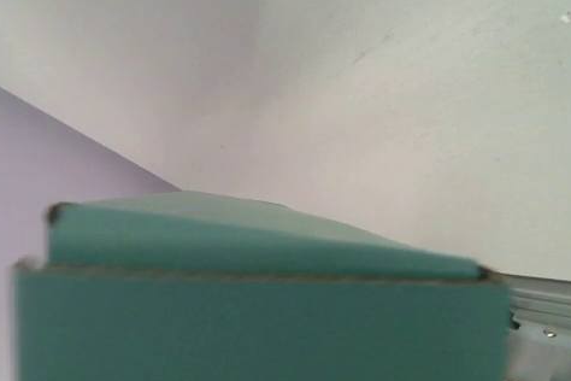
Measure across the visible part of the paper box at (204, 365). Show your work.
Real size ≈ 4.9 cm
Edge pixels: (18, 365), (505, 365)
Apparent size = 505 − 18 = 487 px
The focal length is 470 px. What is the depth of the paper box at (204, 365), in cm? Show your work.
Distance from the camera = focal length × real size ÷ apparent size = 470 × 4.9 ÷ 487 = 4.7 cm
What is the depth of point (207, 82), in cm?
26.9
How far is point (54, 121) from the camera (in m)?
0.683
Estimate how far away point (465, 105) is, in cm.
17.2
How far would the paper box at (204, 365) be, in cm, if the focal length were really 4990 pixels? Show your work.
Distance from the camera = focal length × real size ÷ apparent size = 4990 × 4.9 ÷ 487 = 50.2 cm
